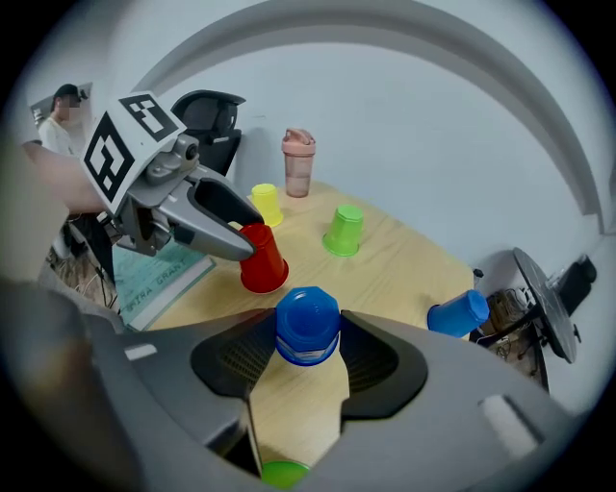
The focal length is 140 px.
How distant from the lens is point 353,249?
261 mm

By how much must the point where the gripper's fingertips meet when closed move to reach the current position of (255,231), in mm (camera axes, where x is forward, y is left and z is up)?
(59, 57, 64)

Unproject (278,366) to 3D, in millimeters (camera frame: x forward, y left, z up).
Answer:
(133, 35, -145)

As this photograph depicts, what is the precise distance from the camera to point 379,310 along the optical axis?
0.19m

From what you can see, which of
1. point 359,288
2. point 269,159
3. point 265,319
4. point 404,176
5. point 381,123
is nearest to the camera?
point 265,319

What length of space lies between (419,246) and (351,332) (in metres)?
0.33

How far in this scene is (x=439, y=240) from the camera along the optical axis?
66.6cm

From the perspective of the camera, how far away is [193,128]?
32.5 cm

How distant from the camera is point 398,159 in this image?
0.52m

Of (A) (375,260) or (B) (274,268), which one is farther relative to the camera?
(A) (375,260)

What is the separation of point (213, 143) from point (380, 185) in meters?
0.71

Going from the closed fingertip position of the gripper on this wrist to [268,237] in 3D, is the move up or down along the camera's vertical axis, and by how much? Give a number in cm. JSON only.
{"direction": "up", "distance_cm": 5.6}

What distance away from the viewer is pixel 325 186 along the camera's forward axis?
48.6 centimetres

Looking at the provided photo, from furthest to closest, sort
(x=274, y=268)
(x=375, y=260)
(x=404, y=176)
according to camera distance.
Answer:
(x=404, y=176), (x=375, y=260), (x=274, y=268)

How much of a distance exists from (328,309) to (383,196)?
69.1 centimetres

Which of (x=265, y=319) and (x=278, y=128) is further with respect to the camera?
(x=278, y=128)

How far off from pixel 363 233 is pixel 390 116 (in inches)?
20.57

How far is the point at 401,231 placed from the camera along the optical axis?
33.7 centimetres

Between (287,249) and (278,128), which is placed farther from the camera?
(278,128)

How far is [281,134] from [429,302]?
0.80m

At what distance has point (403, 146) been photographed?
0.47 metres

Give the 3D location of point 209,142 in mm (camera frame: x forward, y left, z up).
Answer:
(395, 355, 347)

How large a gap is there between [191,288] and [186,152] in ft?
0.64

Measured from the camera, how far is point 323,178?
672mm

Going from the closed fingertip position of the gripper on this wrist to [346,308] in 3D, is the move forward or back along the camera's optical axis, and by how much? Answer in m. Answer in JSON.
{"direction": "forward", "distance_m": 0.085}

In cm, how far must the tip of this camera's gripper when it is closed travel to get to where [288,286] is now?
10.9

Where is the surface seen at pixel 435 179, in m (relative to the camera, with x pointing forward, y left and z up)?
(0.501, -0.566, 0.275)
